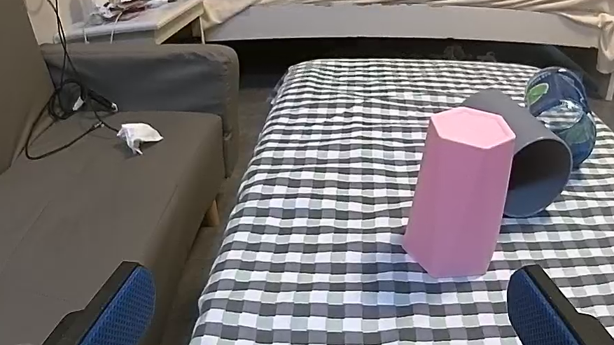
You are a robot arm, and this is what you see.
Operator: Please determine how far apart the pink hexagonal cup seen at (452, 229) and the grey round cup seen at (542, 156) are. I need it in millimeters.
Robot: roughly 126 mm
